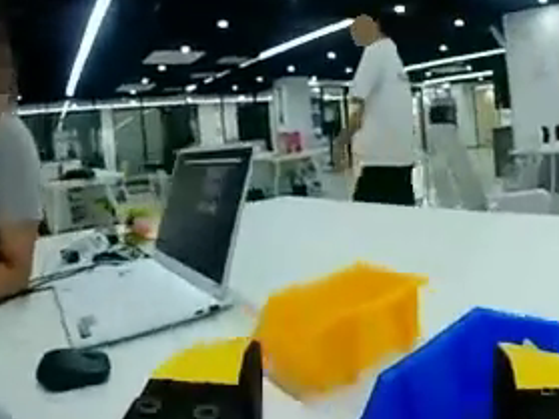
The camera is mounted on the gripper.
Relative to the camera, is the blue bin at pixel (461, 395) nearer than the yellow bin at pixel (335, 325)?
a) No
b) Yes
b
Relative to the camera, is the laptop at pixel (155, 265) nearer than the spot at (185, 113)?
a) Yes
b) No
a
Relative to the camera, is the spot at (413, 389) nearer than the spot at (533, 135)?
a) Yes
b) No
a
Relative to the camera, is the spot at (555, 347) nearer than the spot at (419, 241)?
a) No
b) Yes
b
Relative to the camera, is the spot at (187, 67) nearer than the spot at (497, 303)?
a) No
b) Yes
a
How far is the laptop at pixel (155, 265) located from the blue bin at pixel (461, 395)?
a) 255.8 cm
b) 35.5 cm
c) 68.5 cm
d) 132.4 cm
c
